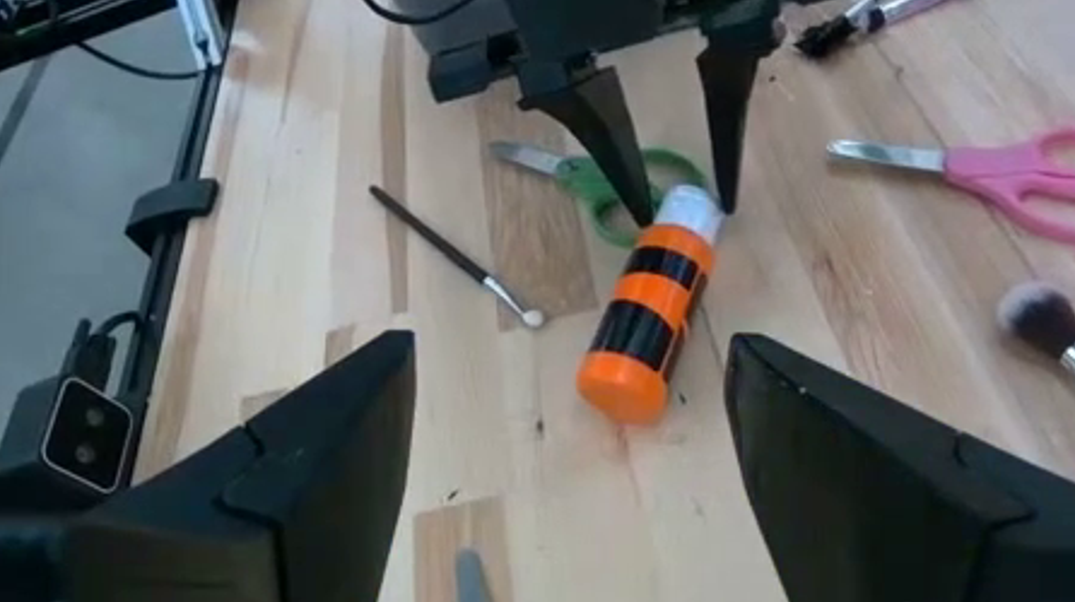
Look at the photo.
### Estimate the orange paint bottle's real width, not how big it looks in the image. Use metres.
About 0.030 meters.

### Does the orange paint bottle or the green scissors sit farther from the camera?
The green scissors.

